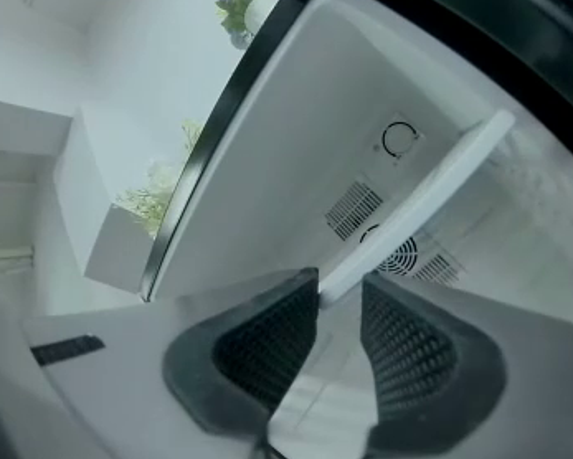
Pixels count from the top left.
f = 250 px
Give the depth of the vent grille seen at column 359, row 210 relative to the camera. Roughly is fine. 33 centimetres
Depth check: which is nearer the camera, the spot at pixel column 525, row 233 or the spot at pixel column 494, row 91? The spot at pixel column 494, row 91
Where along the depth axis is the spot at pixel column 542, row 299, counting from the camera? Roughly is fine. 24 centimetres
